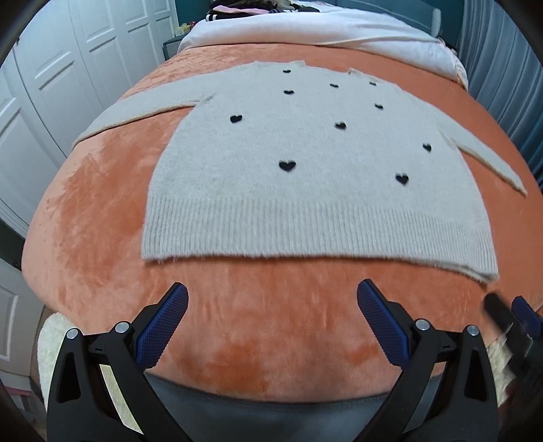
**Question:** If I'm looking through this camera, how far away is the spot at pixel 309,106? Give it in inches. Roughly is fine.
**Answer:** Around 12 inches.

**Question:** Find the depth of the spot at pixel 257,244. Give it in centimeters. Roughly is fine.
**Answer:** Around 18 centimeters.

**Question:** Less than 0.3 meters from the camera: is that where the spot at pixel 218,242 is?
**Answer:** Yep.

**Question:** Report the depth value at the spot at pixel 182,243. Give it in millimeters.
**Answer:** Around 184 millimeters.

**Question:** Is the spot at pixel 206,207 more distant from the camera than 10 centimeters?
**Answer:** Yep.

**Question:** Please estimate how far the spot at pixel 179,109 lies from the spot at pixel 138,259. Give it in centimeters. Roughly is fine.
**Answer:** Around 31 centimeters.

